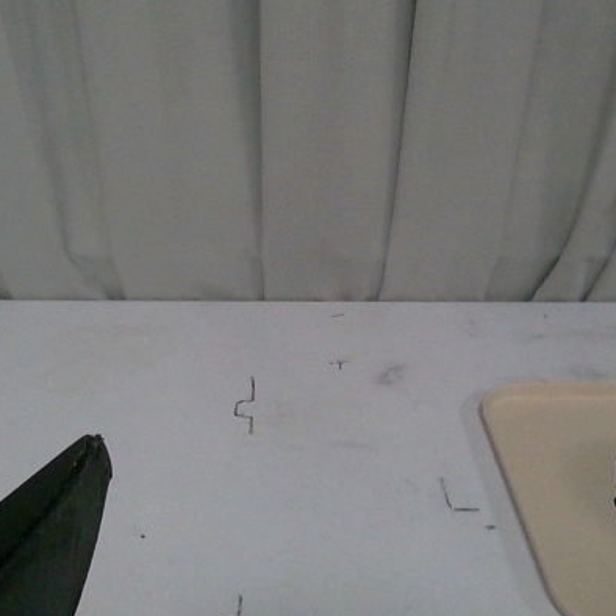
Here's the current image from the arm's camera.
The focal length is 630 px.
Estimate how far the plate at 576,457 sits to the left or right of the gripper tips. Report lengths in centimeters. 19.9 centimeters to the right
in gripper frame, up/down to the plate at 576,457 in centimeters? 25.2 centimeters down
how far is the plate at 576,457 in front of gripper along the direction its pointing
Report lengths in centimeters. ~26.2 centimeters
